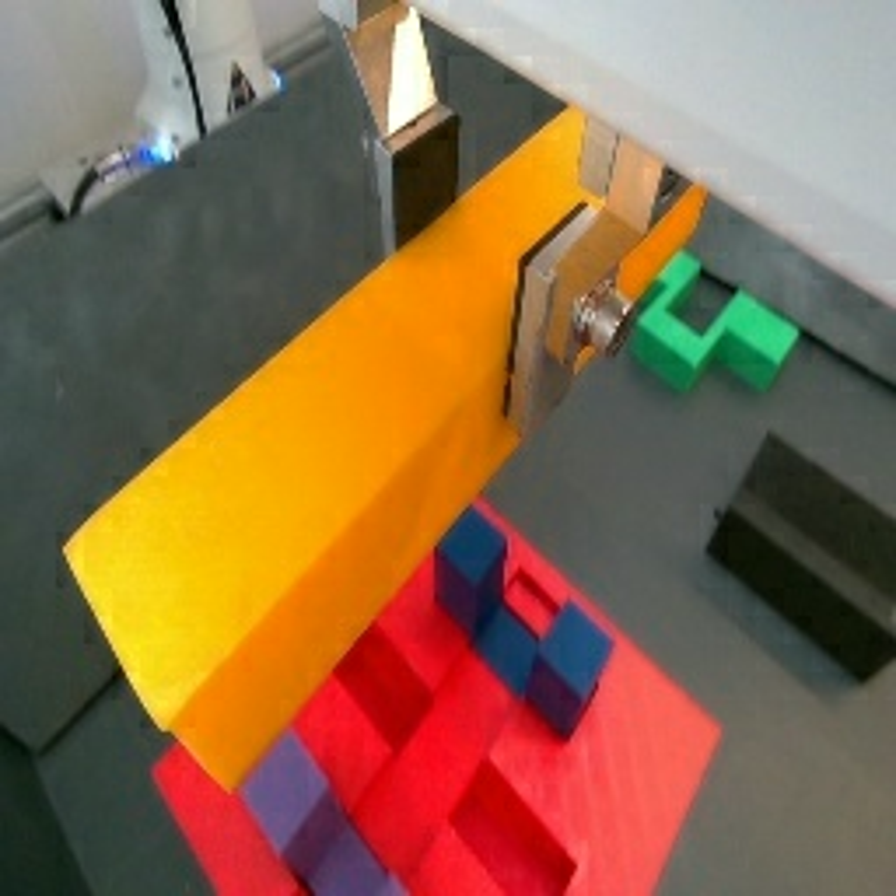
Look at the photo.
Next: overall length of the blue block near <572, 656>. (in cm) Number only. 5.5
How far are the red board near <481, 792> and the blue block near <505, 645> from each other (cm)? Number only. 6.8
